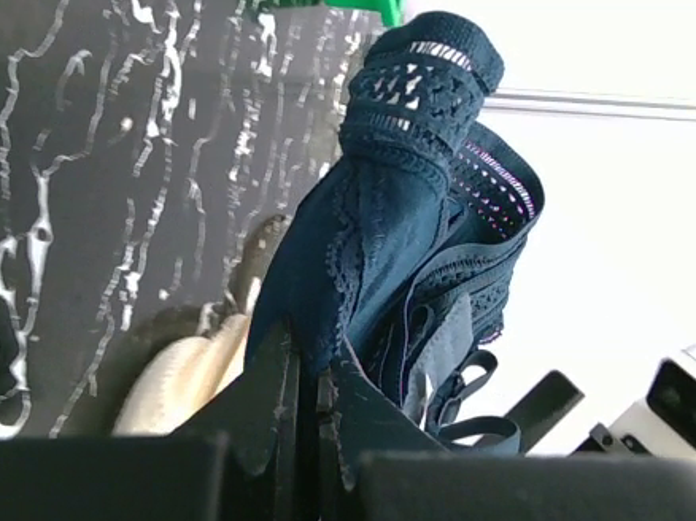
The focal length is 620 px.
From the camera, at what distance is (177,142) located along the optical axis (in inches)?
11.85

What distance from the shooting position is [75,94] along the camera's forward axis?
223 millimetres

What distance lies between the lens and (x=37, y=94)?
0.204 m

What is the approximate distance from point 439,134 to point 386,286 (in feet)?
0.122

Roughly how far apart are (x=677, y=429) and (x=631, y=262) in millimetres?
680

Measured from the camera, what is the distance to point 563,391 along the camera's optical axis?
343 mm

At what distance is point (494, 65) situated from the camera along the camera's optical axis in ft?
0.453

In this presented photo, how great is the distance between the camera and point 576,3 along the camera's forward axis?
0.803m

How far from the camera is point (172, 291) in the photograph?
31.5cm

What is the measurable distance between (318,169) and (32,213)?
1.187 ft

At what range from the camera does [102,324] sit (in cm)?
25.9

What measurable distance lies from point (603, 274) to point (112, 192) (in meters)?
0.857

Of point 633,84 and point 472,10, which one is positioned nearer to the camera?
point 472,10

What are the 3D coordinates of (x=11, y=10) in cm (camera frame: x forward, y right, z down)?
(18.8, -10.6, -7.9)

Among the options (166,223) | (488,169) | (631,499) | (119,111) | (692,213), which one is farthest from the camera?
(692,213)

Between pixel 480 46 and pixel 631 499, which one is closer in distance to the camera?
pixel 631 499

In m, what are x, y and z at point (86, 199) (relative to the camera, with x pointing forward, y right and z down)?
(0.237, -0.102, -0.024)

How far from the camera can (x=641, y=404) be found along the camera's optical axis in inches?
13.60

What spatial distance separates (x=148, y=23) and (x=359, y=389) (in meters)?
0.225

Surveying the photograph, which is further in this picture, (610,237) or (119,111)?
(610,237)

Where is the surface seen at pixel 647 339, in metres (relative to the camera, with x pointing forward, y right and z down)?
(0.927, 0.439, 0.115)

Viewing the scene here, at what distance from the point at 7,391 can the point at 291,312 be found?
14.1 cm

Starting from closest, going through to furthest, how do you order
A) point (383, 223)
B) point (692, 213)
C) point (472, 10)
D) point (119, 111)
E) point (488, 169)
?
point (383, 223), point (488, 169), point (119, 111), point (472, 10), point (692, 213)
